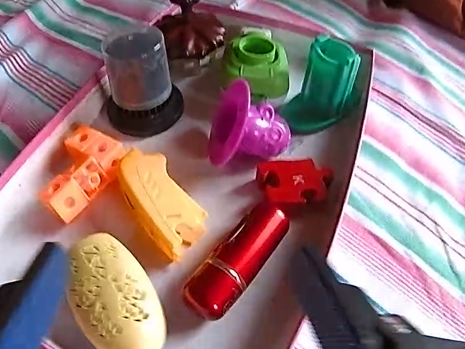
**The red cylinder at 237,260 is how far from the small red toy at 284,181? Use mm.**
60

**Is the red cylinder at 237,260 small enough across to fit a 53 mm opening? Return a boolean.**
true

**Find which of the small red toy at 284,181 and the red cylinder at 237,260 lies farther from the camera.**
small red toy

